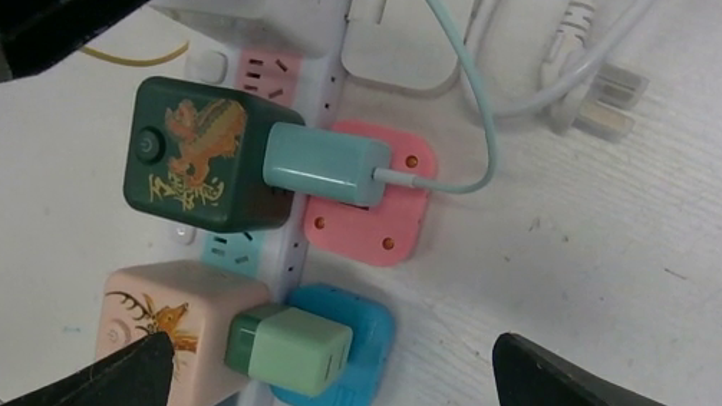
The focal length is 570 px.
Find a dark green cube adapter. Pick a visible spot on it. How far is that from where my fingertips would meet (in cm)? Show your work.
Where the fingertips would meet: at (332, 348), depth: about 14.9 cm
Dark green cube adapter: at (200, 135), depth: about 22.4 cm
Ahead = object depth - fingertip depth = 22.4 - 14.9 = 7.5 cm
Right of the fingertips: about -5.3 cm
Down from the fingertips: about -7.5 cm
Straight-line distance = sqrt(ahead^2 + right^2 + down^2) = sqrt(7.5^2 + (-5.3)^2 + (-7.5)^2) = 11.9 cm
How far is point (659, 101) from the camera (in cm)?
24.0
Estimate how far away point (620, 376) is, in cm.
25.7
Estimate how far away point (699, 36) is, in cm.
23.2
